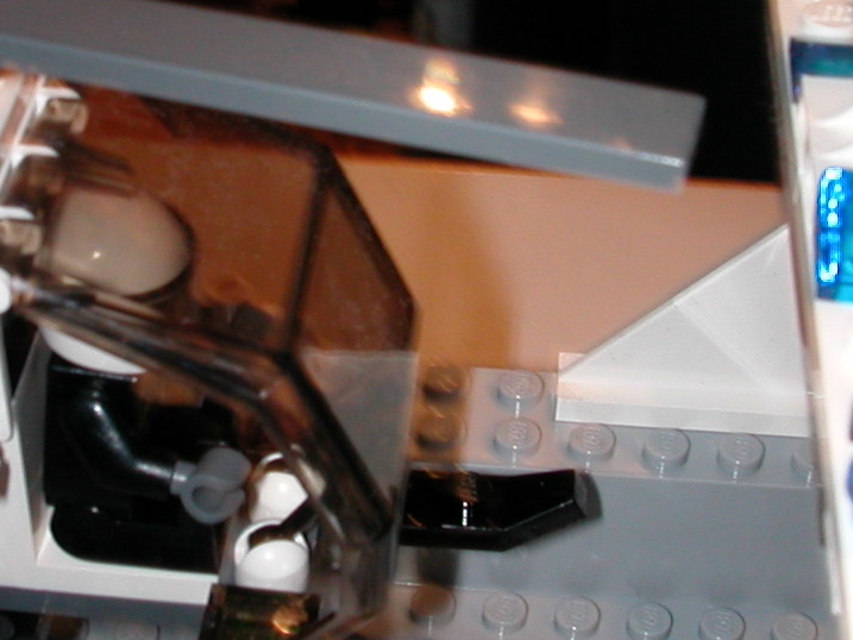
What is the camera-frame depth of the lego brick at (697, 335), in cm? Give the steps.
Edges: (557, 374), (804, 374)
True size parallel to the image plane ≈ 2.6 cm
Size in pixels = 804 - 557 = 247 px
Focal length ≈ 2030 px
Depth = focal length * true size / size in pixels = 2030 * 2.6 / 247 = 21.4 cm
